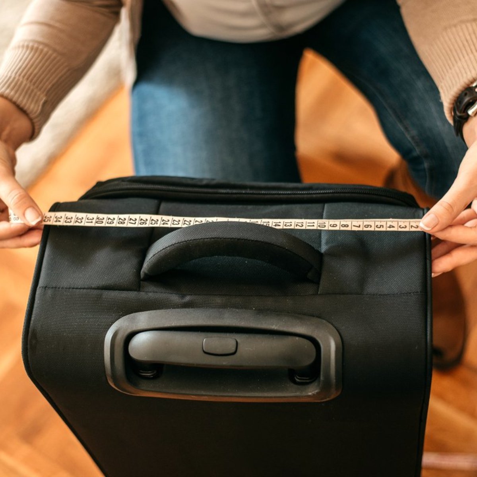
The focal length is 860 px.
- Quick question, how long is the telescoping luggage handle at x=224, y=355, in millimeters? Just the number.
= 202
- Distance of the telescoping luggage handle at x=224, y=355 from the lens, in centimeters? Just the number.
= 71.9
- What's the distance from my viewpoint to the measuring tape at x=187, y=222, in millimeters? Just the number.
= 795
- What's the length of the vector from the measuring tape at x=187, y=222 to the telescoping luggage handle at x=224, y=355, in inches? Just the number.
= 5.5
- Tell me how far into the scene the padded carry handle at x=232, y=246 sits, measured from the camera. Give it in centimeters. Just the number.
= 73.0
